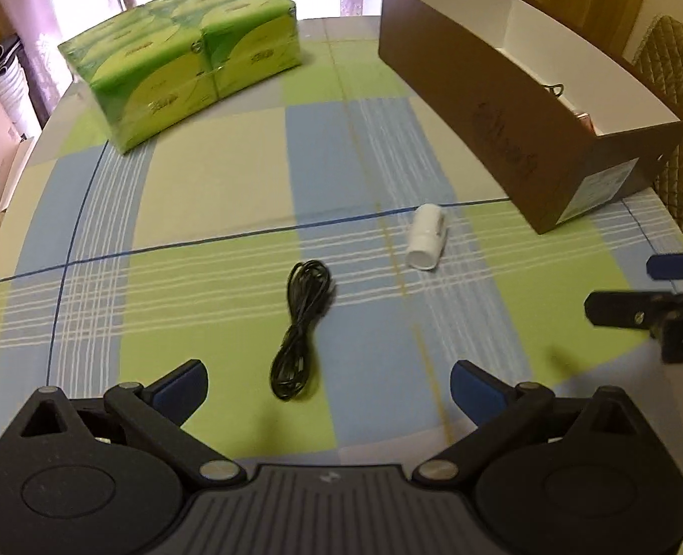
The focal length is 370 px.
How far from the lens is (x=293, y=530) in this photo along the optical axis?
0.05 meters

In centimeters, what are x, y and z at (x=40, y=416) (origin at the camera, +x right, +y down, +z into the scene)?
(-7.5, 3.5, 6.6)

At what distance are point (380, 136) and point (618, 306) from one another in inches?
11.06

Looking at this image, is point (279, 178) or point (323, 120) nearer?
point (279, 178)

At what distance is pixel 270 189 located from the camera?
31.5 centimetres

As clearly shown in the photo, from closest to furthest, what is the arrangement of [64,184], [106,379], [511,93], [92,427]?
[92,427] → [106,379] → [511,93] → [64,184]

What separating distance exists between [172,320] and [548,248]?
1.021ft

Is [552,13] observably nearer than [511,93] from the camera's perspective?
No

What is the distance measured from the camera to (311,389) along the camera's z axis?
0.751 feet

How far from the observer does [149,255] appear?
0.28 metres

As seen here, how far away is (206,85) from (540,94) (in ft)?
1.09

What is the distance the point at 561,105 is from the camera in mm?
215

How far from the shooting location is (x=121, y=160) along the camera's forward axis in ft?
1.10

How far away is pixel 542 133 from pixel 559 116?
26mm

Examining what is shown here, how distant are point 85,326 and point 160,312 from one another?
68mm

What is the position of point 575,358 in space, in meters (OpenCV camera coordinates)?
(0.177, 0.061, 0.239)

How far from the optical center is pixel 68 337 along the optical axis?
0.24 m

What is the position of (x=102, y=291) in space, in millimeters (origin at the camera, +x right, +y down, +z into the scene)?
(-193, 12, 259)

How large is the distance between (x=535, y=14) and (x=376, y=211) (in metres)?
0.43

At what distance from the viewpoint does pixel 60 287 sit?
258mm

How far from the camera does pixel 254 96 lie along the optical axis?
39.0 centimetres

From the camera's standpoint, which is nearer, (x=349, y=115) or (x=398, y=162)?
(x=398, y=162)

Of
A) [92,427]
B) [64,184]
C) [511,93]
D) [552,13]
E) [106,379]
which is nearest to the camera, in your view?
[92,427]
